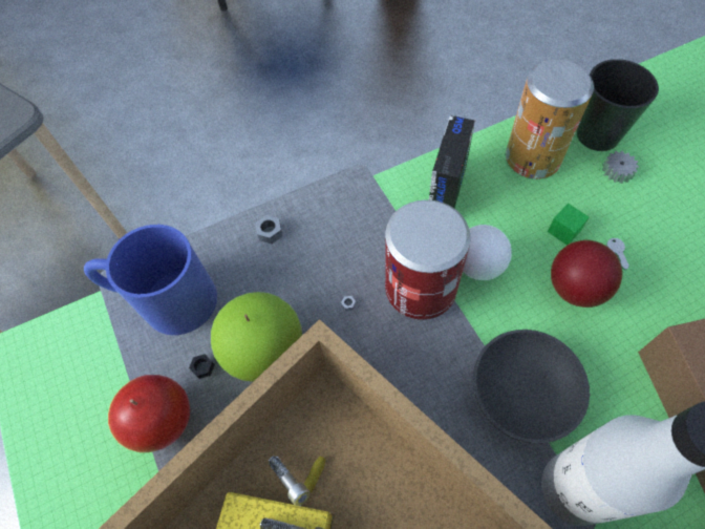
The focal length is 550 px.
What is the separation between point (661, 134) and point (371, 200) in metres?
0.367

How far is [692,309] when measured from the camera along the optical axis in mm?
540

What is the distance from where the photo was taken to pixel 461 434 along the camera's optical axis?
49.4 centimetres

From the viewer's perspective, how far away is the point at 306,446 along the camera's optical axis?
0.494m

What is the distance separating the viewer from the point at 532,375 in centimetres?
51.2

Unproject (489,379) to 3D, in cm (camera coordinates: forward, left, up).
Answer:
(50.9, -12.9, -10.8)

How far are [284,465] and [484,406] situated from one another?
181mm

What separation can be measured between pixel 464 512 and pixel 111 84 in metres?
1.831

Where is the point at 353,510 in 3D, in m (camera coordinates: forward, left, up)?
(0.466, -0.001, -0.209)

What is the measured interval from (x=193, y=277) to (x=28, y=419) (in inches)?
8.00

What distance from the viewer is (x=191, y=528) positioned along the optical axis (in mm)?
468

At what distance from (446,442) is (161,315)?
28.0 cm

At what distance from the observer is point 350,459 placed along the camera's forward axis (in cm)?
48.7

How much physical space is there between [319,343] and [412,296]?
3.83 inches

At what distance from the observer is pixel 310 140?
1.697 metres

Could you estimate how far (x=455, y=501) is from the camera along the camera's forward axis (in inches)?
18.29

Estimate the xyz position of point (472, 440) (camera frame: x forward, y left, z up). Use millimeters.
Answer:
(491, -109, -159)

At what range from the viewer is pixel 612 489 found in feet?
1.103
